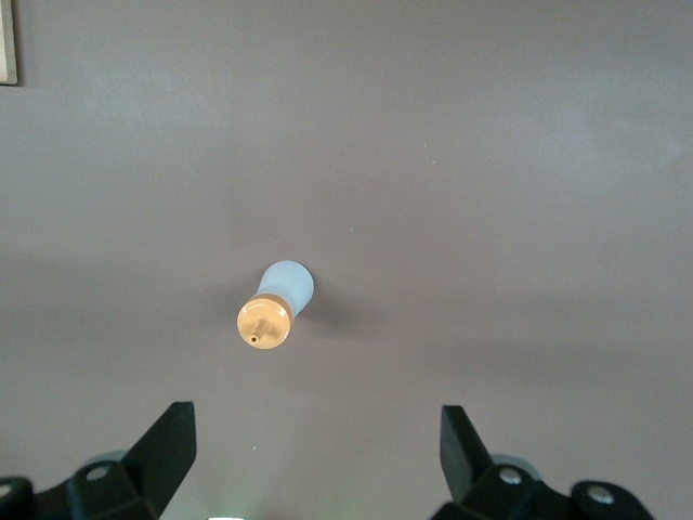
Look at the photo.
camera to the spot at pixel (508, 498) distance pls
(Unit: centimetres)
That's 9.6 centimetres.

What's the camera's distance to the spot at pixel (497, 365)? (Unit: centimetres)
Approximately 58.5 centimetres.

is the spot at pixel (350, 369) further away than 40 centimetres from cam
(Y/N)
Y

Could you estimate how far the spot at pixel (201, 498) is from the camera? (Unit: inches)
That's 25.1 inches.

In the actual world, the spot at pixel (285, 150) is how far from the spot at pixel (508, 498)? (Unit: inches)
19.5 inches

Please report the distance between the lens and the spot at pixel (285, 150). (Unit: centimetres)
About 53.6 centimetres from the camera.

